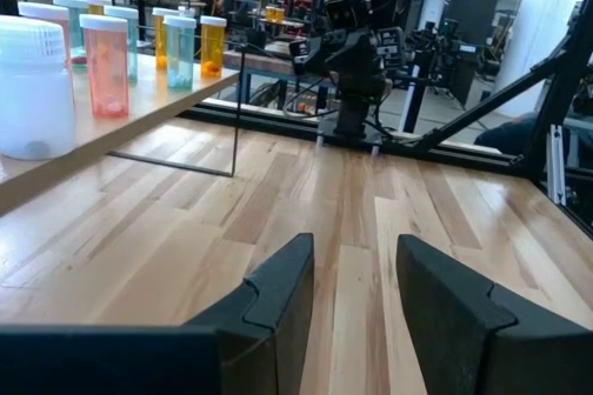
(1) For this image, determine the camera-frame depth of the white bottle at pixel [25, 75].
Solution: 0.166 metres
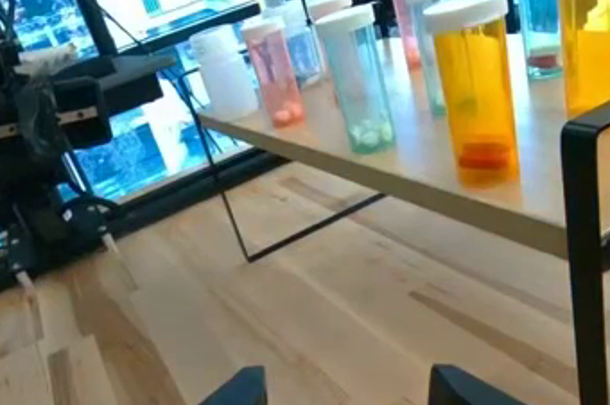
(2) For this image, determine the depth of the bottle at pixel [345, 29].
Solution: 0.254 metres
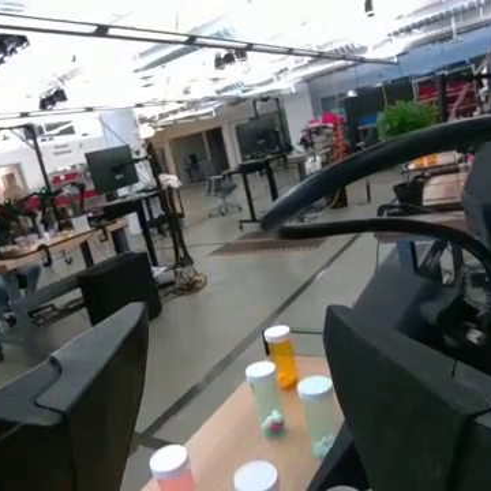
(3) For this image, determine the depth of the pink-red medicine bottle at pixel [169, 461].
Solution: 0.289 metres
